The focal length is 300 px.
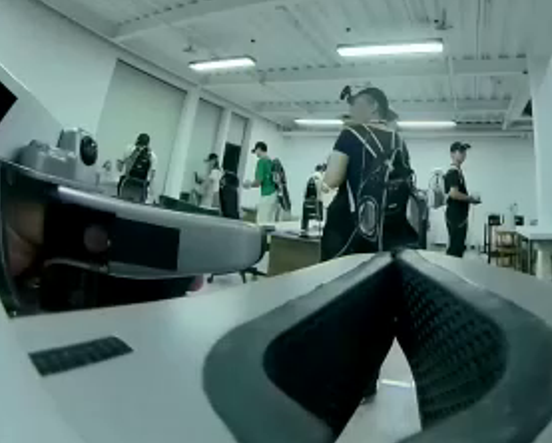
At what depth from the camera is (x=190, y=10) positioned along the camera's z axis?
2.952m

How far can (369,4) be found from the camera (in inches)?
91.10

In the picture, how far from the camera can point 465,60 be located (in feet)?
9.492

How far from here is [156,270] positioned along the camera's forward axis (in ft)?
0.533

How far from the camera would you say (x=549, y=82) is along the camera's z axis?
7.068ft

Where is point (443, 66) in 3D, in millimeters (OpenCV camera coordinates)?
(2048, -1877, 3056)

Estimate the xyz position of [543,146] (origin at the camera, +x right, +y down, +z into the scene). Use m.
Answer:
(2.743, -0.576, 2.306)

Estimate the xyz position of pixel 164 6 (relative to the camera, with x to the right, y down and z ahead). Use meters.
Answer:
(-1.526, -2.320, 3.141)

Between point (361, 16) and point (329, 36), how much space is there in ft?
2.021

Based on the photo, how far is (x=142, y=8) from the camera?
3.282 metres

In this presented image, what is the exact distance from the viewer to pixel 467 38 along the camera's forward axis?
2449 mm

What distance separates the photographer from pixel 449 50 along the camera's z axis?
2804 millimetres

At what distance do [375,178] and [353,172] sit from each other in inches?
4.46

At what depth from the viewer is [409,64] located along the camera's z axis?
3.286 meters

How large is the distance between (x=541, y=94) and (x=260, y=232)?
371.4 centimetres
